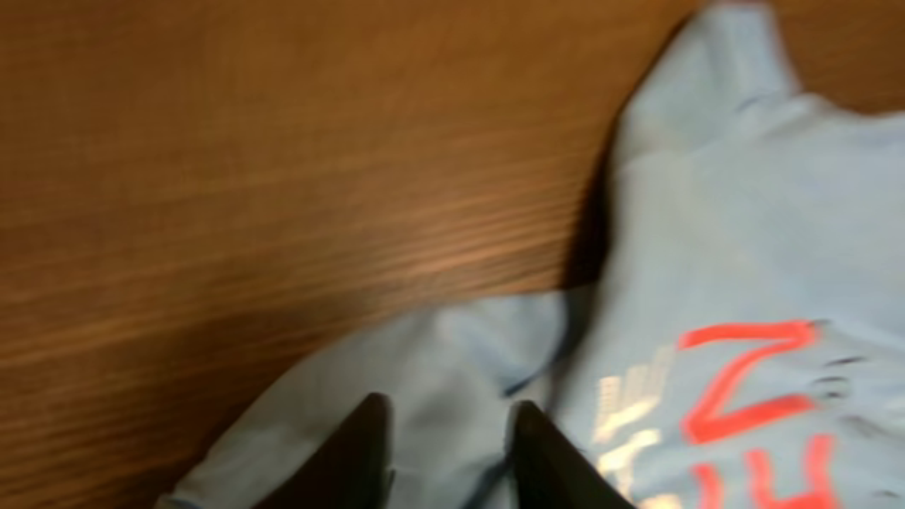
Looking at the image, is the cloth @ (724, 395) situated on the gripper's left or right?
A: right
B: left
A
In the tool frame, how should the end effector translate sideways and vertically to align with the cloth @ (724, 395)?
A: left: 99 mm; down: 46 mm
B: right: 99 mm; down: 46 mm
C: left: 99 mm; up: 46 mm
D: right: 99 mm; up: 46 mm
B
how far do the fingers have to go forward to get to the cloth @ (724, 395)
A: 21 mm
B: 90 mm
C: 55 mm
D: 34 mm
C
